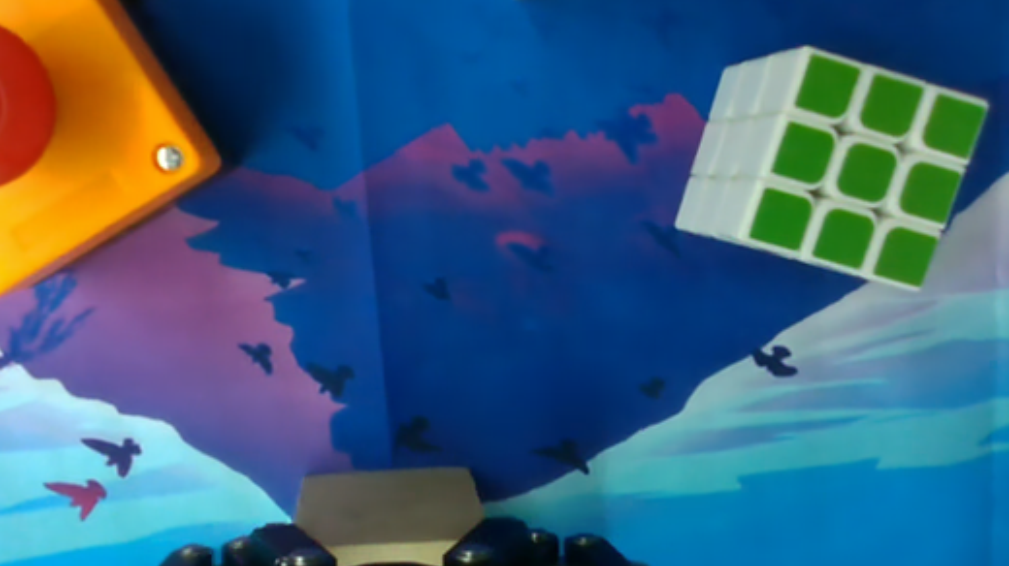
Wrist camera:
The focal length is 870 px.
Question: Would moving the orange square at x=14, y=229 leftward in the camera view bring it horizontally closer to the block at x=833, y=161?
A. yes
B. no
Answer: B

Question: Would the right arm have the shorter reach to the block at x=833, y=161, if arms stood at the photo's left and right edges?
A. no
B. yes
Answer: B

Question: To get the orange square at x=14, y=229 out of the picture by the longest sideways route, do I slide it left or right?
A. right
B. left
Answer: A

